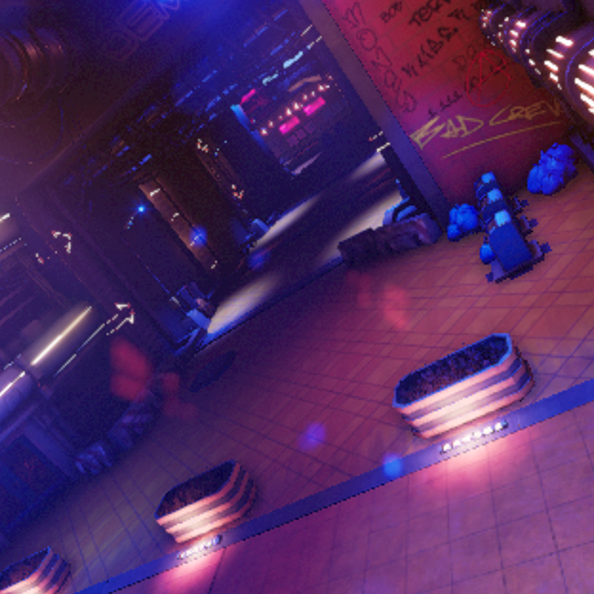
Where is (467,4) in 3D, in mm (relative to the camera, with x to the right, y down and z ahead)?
(4339, -7414, 16262)

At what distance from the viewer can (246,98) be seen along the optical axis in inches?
2205

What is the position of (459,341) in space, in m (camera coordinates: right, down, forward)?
(3.41, 0.99, 12.88)

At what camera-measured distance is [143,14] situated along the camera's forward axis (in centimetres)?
1953

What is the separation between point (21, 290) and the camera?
941 inches

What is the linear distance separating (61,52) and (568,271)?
51.3 feet

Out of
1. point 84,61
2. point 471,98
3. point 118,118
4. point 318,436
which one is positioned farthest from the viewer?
point 118,118

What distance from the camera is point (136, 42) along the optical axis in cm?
1990

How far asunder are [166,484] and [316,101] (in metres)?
59.0

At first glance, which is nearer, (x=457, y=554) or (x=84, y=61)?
(x=457, y=554)

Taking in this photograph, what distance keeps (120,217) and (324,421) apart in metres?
19.8

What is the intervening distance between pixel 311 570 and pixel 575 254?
836cm

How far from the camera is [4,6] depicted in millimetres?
16705

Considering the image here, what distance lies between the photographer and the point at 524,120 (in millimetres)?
17191

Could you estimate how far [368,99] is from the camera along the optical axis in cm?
1749

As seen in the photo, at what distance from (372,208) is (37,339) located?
14.9 metres

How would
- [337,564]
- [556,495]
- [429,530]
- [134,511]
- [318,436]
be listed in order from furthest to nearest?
1. [134,511]
2. [318,436]
3. [337,564]
4. [429,530]
5. [556,495]

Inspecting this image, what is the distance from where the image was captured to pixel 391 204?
84.8ft

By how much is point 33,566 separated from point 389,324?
1108cm

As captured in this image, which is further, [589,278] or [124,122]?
[124,122]

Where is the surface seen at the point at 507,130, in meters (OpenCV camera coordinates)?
(5.79, -4.53, 17.35)

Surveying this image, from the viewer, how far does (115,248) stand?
2818 cm
